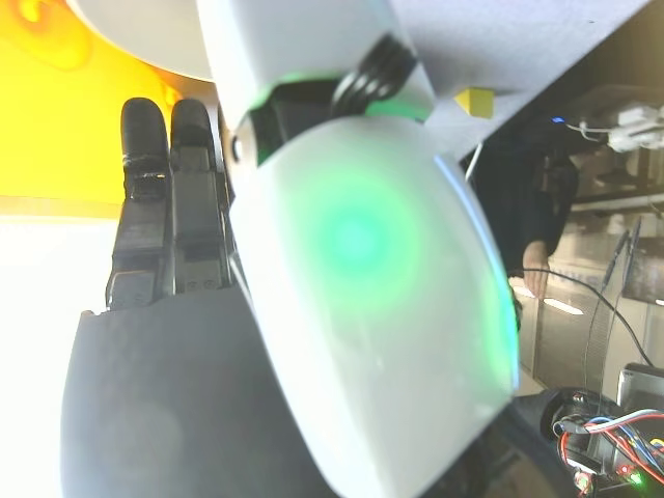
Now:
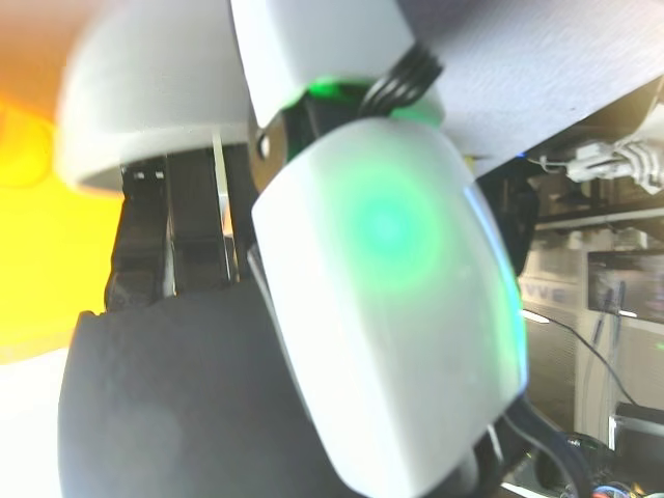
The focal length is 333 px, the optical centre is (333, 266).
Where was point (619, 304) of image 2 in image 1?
[656, 292]
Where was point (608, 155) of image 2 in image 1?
[653, 120]
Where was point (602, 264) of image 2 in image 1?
[643, 250]
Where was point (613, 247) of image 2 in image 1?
[657, 233]
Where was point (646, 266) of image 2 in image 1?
out of view
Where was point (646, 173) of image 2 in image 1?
out of view
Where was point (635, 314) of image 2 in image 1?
out of view
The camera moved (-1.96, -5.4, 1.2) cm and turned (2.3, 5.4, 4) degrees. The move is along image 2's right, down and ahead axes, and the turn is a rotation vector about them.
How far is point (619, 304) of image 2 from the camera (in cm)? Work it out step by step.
Same point in image 1: (656, 292)
Lens distortion: too large to triangulate
Estimated depth ≈ 83.4 cm
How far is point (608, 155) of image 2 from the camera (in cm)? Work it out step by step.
Same point in image 1: (653, 120)
Lens distortion: too large to triangulate
Estimated depth ≈ 51.2 cm
